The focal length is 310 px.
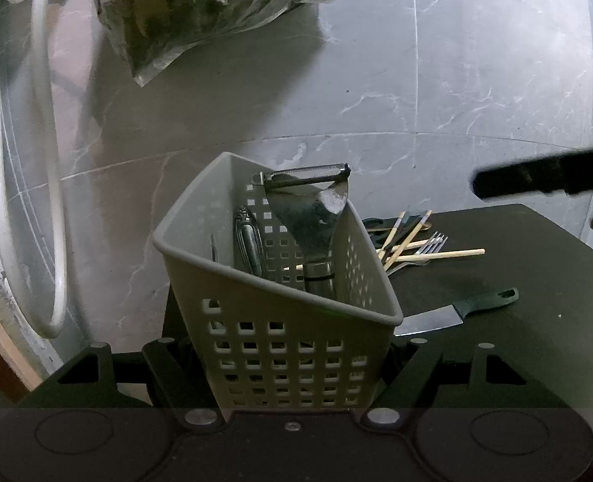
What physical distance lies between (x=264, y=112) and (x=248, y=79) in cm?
4.9

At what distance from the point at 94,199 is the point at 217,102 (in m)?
0.217

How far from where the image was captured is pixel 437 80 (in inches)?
15.62

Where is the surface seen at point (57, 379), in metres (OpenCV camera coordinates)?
(-0.070, 0.040, 0.064)

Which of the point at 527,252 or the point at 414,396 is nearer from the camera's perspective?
the point at 414,396

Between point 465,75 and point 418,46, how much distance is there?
4.05 inches

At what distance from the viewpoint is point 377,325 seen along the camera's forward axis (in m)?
0.093

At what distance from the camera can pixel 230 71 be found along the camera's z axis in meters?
0.339

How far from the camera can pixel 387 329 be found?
3.66 inches

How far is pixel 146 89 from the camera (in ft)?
1.055

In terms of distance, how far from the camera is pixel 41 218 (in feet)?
1.154

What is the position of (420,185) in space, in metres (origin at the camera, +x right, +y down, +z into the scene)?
(0.204, -0.092, 0.476)

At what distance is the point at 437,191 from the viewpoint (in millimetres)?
490

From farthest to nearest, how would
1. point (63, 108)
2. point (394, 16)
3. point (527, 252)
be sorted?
1. point (527, 252)
2. point (394, 16)
3. point (63, 108)

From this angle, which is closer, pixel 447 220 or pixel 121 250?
pixel 121 250

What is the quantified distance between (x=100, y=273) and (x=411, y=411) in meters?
0.492

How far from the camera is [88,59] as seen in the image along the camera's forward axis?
277mm

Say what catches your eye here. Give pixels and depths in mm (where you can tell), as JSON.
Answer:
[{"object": "grey perforated basket", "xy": [289, 332]}, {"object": "black table", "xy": [552, 339], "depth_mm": 235}, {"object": "silver utensil handle", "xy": [249, 239]}, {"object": "fork", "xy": [431, 244], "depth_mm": 404}, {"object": "steel peeler", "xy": [310, 206]}, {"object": "green-handled knife", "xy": [455, 312], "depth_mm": 288}]
